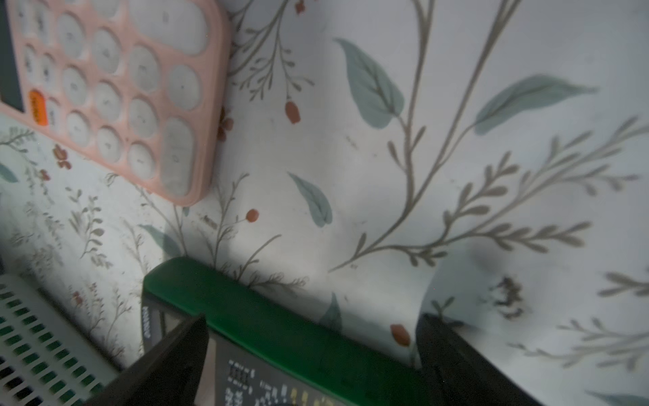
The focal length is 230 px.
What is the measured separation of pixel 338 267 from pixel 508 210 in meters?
0.07

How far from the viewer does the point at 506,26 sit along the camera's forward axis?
0.07m

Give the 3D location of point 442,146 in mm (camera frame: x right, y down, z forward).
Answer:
(47, -18, 83)

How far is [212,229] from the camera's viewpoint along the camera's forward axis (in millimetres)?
129

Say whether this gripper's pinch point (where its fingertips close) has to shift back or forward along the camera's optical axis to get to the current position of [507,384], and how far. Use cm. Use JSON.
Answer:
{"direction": "back", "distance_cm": 3.2}

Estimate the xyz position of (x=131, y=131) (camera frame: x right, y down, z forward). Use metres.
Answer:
(-0.093, -0.032, 0.115)

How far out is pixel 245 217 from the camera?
0.392ft

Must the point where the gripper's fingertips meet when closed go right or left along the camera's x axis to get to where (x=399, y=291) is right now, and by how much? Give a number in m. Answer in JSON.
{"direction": "right", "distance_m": 0.038}

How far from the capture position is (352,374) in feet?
0.32

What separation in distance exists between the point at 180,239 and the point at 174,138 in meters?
0.06

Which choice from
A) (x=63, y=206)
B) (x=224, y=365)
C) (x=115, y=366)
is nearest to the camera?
(x=224, y=365)

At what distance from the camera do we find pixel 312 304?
0.12 meters

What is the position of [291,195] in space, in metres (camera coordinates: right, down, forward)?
(-0.011, -0.002, 0.108)

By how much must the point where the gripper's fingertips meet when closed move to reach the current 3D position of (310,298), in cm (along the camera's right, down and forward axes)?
(-0.2, -0.2, 2.4)

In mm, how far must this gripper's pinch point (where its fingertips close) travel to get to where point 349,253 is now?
33

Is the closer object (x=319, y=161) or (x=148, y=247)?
(x=319, y=161)

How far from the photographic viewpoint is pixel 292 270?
4.67 inches

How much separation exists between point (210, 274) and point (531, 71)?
160mm

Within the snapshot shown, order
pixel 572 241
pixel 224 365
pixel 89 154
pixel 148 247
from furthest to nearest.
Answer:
pixel 148 247 > pixel 89 154 > pixel 224 365 > pixel 572 241

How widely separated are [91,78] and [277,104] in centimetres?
10.0

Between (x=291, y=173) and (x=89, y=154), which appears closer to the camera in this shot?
(x=291, y=173)

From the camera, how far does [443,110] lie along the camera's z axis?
0.08 m

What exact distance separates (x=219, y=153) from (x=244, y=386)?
10.4 centimetres

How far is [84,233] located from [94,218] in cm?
2.2

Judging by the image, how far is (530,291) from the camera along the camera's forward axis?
0.277ft

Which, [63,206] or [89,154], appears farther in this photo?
[63,206]

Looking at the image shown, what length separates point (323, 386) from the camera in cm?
9.1
